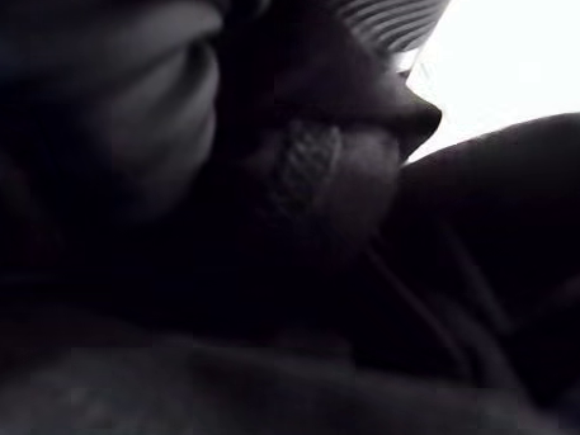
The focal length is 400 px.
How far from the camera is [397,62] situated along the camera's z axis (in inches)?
4.22

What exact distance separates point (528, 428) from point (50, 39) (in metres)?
0.07

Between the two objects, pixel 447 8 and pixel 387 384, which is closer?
pixel 387 384

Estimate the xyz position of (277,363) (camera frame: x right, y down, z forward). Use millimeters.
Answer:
(-2, 22, 57)

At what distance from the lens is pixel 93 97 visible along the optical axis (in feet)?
0.17

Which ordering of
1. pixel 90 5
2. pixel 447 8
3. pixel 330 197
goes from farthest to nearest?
pixel 447 8 → pixel 330 197 → pixel 90 5

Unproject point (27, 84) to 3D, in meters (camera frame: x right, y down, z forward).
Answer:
(-0.031, -0.016, 0.047)

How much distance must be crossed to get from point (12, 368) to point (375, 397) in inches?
2.01

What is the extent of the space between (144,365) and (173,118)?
36 mm

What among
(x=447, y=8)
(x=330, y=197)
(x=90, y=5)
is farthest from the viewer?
(x=447, y=8)

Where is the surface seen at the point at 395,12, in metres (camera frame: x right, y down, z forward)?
(0.024, -0.046, 0.100)

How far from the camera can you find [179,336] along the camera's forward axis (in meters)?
0.06

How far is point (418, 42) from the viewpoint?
11.0cm

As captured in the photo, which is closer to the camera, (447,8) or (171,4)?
(171,4)

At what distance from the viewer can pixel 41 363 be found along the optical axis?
0.05m

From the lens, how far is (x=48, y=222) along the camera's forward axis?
2.39 inches

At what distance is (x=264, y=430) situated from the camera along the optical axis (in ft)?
0.16

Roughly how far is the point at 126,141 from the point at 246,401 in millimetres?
40

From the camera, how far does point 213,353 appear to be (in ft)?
0.19

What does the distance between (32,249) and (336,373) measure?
5.1cm

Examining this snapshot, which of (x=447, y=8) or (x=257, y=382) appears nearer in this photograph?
(x=257, y=382)

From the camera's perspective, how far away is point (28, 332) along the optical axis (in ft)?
0.19

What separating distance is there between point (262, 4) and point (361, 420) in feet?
0.19
